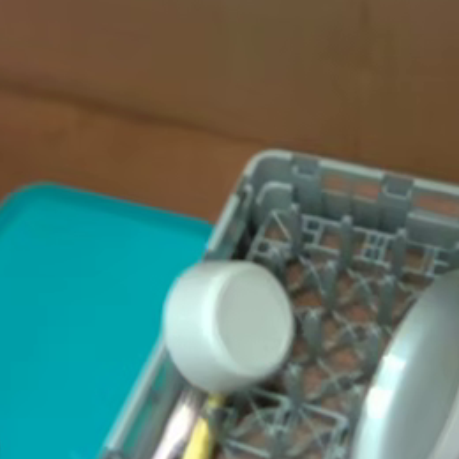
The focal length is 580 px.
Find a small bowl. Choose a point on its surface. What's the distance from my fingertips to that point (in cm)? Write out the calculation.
Where the fingertips would meet: at (258, 435), depth ≈ 9.5 cm
Small bowl: at (226, 308), depth ≈ 46.4 cm
Ahead = object depth - fingertip depth = 46.4 - 9.5 = 36.9 cm
Right of the fingertips ≈ -2.6 cm
Down from the fingertips ≈ 3.3 cm
Distance = √(ahead² + right² + down²) = √(36.9² + (-2.6)² + 3.3²) = 37.1 cm
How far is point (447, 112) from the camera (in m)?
0.607
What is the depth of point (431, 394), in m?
0.437
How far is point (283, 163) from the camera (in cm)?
59.3
